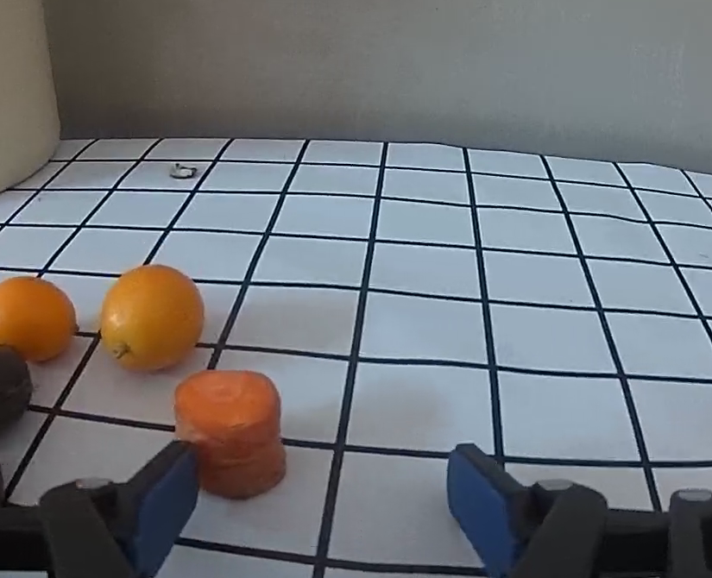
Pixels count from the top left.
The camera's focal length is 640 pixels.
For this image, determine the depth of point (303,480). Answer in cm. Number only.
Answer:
17.6
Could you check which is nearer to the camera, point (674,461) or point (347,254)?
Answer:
point (674,461)
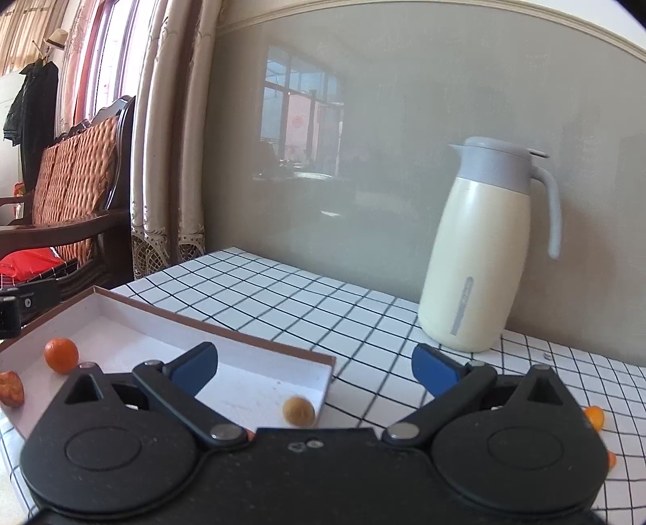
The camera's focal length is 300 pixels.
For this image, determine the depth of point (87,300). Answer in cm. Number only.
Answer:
31.3
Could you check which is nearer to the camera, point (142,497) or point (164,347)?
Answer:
point (142,497)
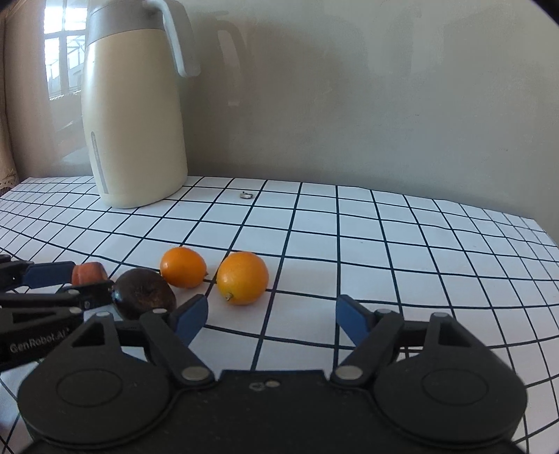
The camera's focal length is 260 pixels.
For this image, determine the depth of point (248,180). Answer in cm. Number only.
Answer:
35.3
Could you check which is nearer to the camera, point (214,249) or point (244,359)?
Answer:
point (244,359)
